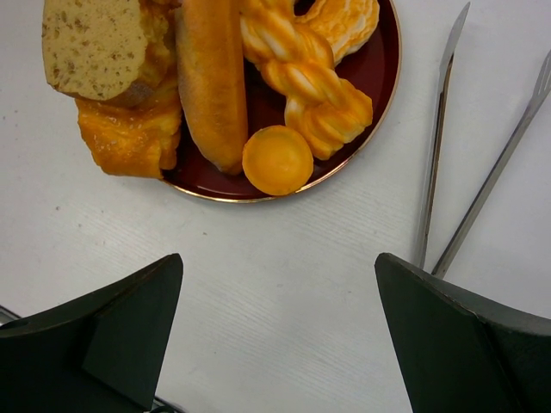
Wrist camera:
(1) Let me check the distance from the spot at 161,61 to the spot at 251,132. I need it in inches. Just the number.
Solution: 4.4
(2) Checking: how far is the spot at 251,132 from my camera right now? I need it in inches. Just the number.
Solution: 13.5
(3) What's the spatial distance between the spot at 445,70 and the spot at 336,21? I need it in inches. Just the number.
Solution: 4.9
(4) Depth to the spot at 336,21, please. I need it in inches. Just the number.
Solution: 12.1
(5) Less than 7.5 in between the lens and the spot at 368,263?
Solution: no
(6) How far is the spot at 282,286 from where the picture was taken? I need it in inches. Just the number.
Solution: 12.8
